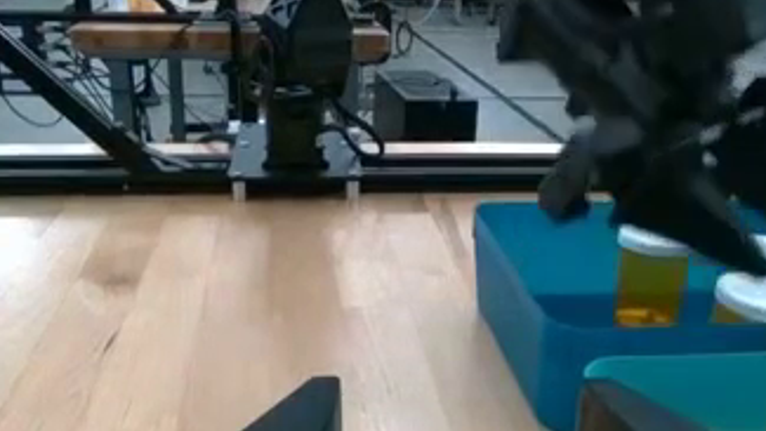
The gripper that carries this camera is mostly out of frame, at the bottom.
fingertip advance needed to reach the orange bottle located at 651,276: 332 millimeters
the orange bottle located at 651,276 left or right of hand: right
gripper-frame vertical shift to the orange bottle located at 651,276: down: 93 millimeters
